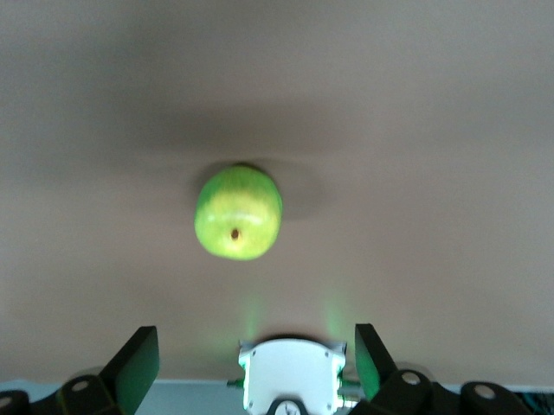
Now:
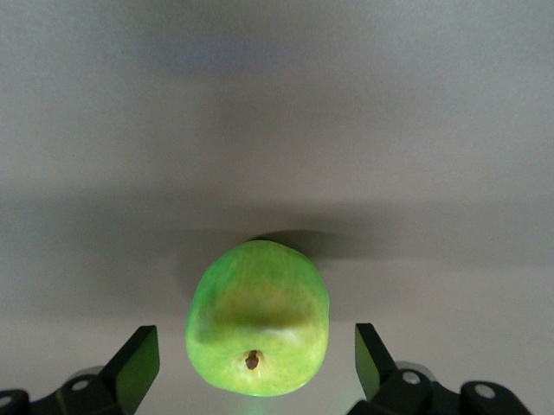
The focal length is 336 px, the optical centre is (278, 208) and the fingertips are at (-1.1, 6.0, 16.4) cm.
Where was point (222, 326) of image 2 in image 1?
[215, 215]
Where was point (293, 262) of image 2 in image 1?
[255, 177]
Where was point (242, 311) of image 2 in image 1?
[226, 205]
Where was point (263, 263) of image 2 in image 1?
[236, 178]
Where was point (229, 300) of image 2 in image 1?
[218, 200]
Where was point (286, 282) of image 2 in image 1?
[251, 187]
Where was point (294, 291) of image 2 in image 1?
[255, 192]
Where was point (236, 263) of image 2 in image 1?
[220, 179]
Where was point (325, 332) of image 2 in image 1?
[275, 216]
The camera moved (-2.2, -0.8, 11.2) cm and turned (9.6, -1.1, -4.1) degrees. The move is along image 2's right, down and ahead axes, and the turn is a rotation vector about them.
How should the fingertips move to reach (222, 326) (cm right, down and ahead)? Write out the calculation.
Same point in image 1: (215, 215)
Lens distortion: small
Without the rotation = (215, 215) rotated by (-9.6, 1.1, 4.1) degrees = (218, 267)
Disparity in y = 267 − 326 = -59 px
Pixels from centre = 267 − 208 = 59 px
Depth = (focal length × move down − pixels from centre × move ahead) ÷ disparity = (336 × (-0.8) − 59 × 11.2) ÷ (-59) = (-268.8 − 660.8) ÷ (-59) = -929.6 ÷ (-59) = 15.8 cm
Right of the camera = (x − centre x) × depth ÷ focal length = (222 − 278) × 15.8 ÷ 336 = -2.6 cm
Down from the camera = (y − centre y) × depth ÷ focal length = (326 − 208) × 15.8 ÷ 336 = 5.5 cm
Offset = (right, down, depth) − fingertips = (-2.6, 5.5, 15.8) − (-1.1, 6.0, 16.4) = (-1.5, -0.5, -0.6) cm
Between the fingers? yes
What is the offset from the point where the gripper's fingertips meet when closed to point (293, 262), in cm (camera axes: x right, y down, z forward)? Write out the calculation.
Same point in image 1: (255, 177)
Lens distortion: small
Without the rotation = (255, 177) rotated by (-9.6, 1.1, 4.1) degrees = (262, 232)
Disparity in x = 262 − 293 = -31 px
Pixels from centre = 262 − 278 = -16 px
Depth = (focal length × move right − pixels from centre × move ahead) ÷ disparity = (336 × (-2.2) − (-16) × 11.2) ÷ (-31) = (-739.2 − (-179.2)) ÷ (-31) = -560 ÷ (-31) = 18.1 cm
Right of the camera = (x − centre x) × depth ÷ focal length = (293 − 278) × 18.1 ÷ 336 = 0.8 cm
Down from the camera = (y − centre y) × depth ÷ focal length = (262 − 208) × 18.1 ÷ 336 = 2.9 cm
Offset = (right, down, depth) − fingertips = (0.8, 2.9, 18.1) − (-1.1, 6.0, 16.4) = (1.9, -3.1, 1.7) cm
Between the fingers? no
